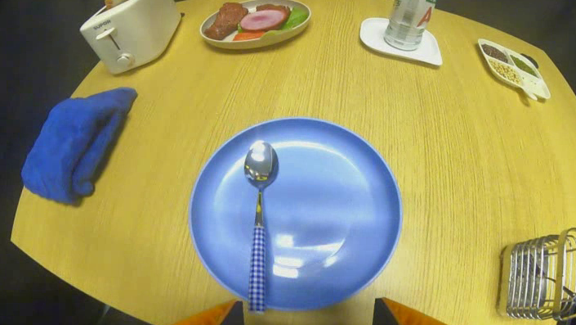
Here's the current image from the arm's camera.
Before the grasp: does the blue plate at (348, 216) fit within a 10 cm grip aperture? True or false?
false
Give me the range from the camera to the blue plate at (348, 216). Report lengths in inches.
About 10.2 in.
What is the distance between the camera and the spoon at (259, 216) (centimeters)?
24.4 cm or so.
